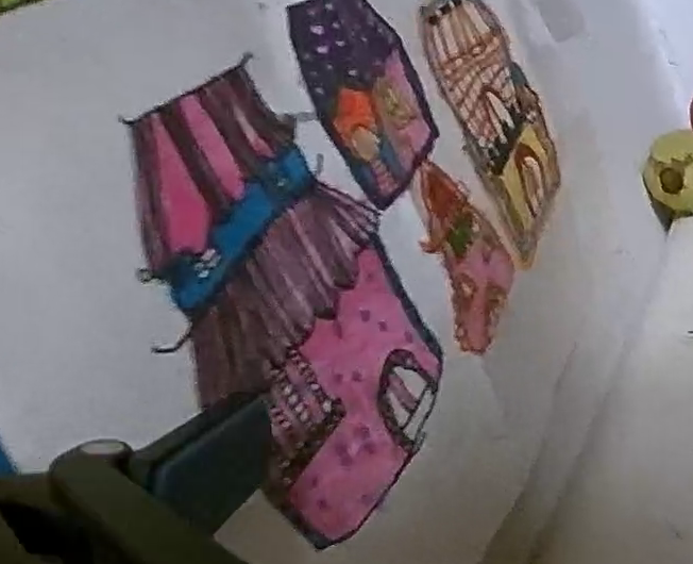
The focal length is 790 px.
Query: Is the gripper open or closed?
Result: Can't tell, only part shows
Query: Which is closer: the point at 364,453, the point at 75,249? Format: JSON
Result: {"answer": "point at 75,249"}
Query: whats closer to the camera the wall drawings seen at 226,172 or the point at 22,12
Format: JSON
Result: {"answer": "point at 22,12"}
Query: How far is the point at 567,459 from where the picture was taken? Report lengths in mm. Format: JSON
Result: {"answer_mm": 292}
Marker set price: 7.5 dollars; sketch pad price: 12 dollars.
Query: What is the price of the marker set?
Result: 7.5 dollars
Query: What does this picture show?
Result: It shows several colourful hand-drawn pictures that look like little houses on a white surface, with part of a dark gripper at the lower left.
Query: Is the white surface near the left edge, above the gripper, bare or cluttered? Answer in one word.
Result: Bare
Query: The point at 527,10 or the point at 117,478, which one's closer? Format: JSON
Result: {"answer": "point at 117,478"}
